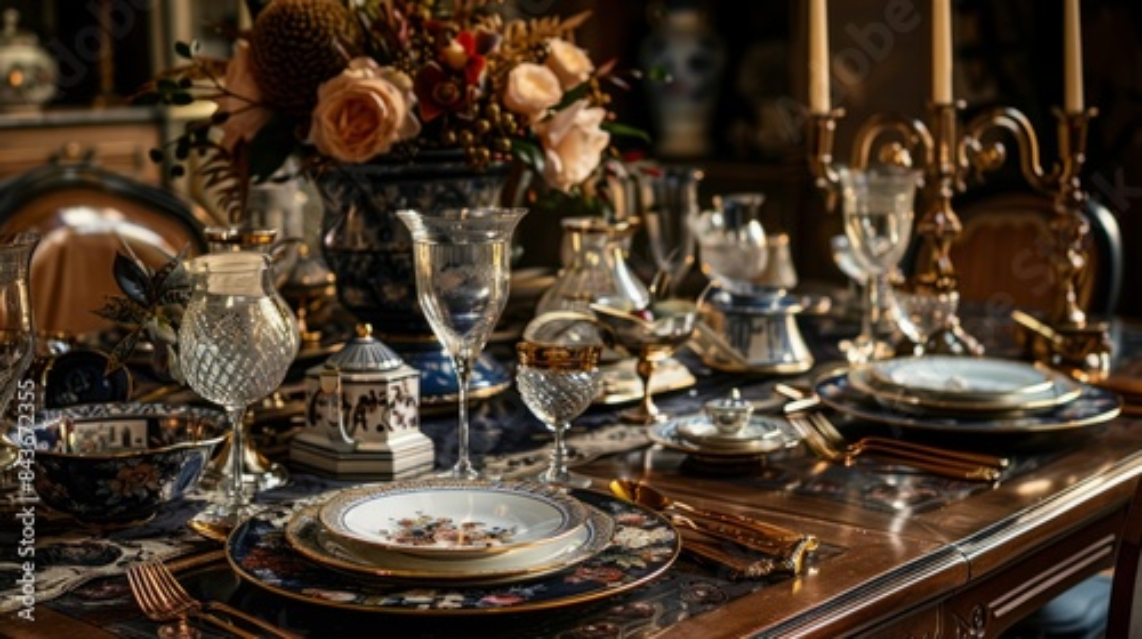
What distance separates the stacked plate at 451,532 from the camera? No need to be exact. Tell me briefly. Close to 1.7m.
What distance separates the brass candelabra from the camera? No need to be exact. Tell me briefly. Close to 2.4m.
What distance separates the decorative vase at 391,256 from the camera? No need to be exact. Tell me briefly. Close to 2.2m.
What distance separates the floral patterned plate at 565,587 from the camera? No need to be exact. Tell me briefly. Close to 1.7m.
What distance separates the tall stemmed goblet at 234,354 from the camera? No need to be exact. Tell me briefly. Close to 1.8m.
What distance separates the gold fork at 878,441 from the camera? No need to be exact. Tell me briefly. Close to 2.1m.
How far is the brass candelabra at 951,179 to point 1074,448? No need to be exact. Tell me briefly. Estimated: 0.4m.
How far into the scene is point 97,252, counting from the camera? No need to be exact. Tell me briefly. Roughly 2.7m from the viewpoint.
